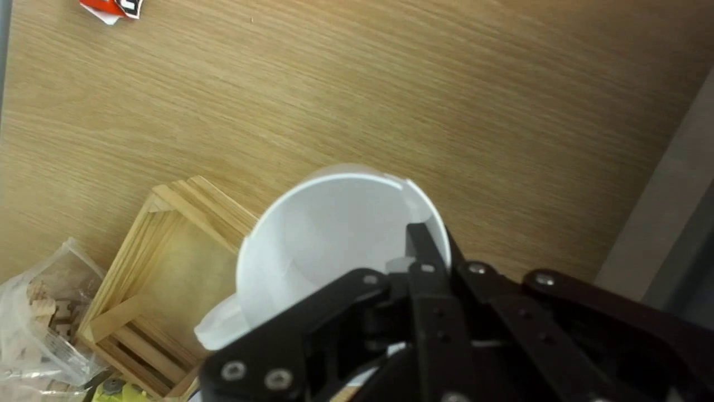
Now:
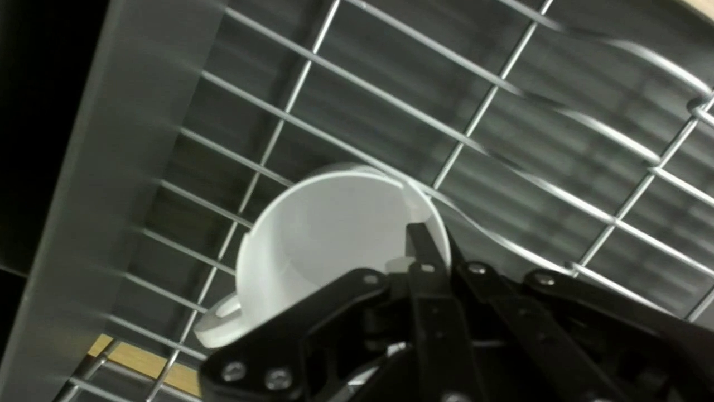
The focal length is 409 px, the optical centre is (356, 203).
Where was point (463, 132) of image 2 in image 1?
out of view
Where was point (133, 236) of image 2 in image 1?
hidden
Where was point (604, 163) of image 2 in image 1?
out of view
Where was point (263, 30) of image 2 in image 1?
out of view
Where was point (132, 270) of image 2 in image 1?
hidden
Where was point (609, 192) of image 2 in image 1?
out of view
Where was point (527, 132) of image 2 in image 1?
out of view
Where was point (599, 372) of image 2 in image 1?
on the gripper
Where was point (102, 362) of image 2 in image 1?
out of view
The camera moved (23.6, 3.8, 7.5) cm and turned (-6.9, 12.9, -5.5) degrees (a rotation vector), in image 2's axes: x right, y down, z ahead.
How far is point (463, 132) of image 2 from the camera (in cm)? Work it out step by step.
Same point in image 1: out of view, so can't triangulate
Depth by eye ≈ 22.6 cm
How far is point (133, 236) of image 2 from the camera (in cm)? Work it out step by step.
Same point in image 1: hidden, so can't triangulate
Depth by eye ≈ 22.1 cm
